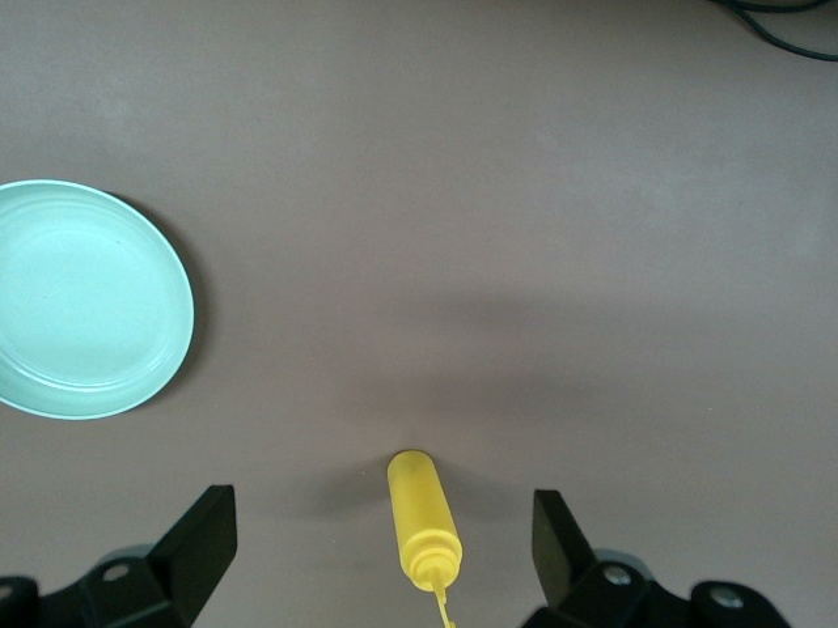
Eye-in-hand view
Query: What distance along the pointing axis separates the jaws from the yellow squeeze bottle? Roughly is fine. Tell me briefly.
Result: Something like 20 cm.
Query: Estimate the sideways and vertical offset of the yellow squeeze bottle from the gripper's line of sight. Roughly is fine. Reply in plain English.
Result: 2 cm to the right and 13 cm down in the end effector's frame.
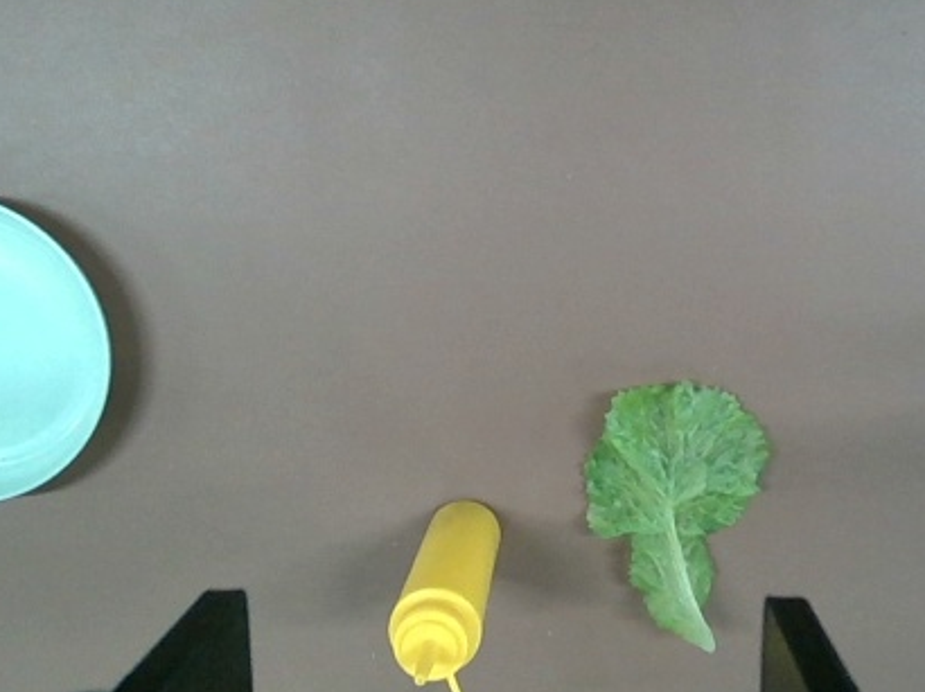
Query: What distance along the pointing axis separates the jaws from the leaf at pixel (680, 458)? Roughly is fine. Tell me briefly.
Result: Something like 38 cm.
